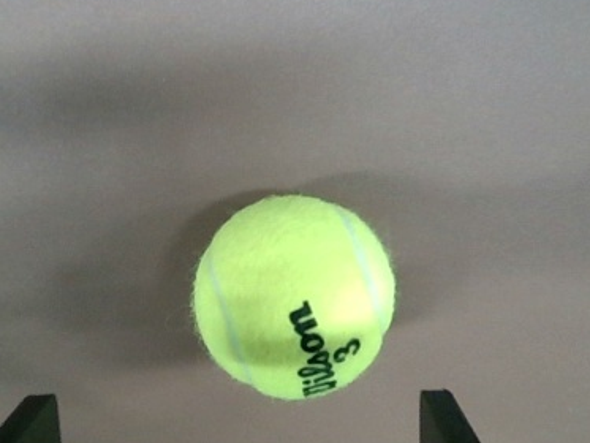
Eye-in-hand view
1. To point the jaws dead-on at the tennis ball, how much should they move horizontally and vertically in the end effector's frame, in centimetres?
right by 1.6 centimeters / up by 2.8 centimeters
